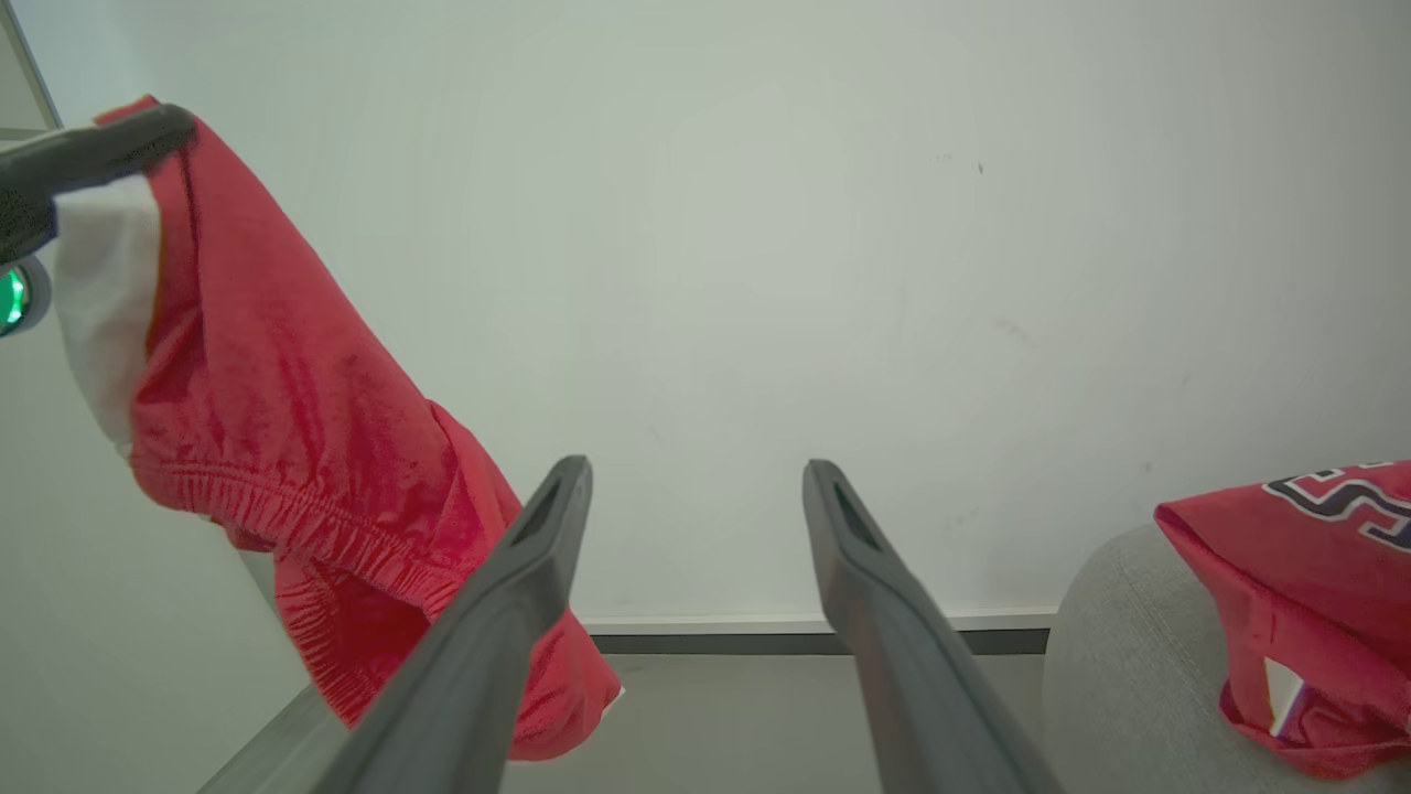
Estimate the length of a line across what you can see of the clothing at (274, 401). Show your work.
Real span ≈ 8.6 cm
Edge pixels: (157, 501), (365, 325)
Span in pixels = √((365 − 157)² + (501 − 325)²) = 272 px
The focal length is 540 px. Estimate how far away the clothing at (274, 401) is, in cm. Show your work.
Depth = focal length × real span ÷ span in pixels = 540 × 8.6 ÷ 272 = 17.1 cm
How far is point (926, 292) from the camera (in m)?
0.553
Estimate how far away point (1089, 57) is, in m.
0.443
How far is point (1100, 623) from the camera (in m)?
0.352
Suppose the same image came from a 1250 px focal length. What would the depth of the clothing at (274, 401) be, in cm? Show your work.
Depth = focal length × real span ÷ span in pixels = 1250 × 8.6 ÷ 272 = 39.5 cm
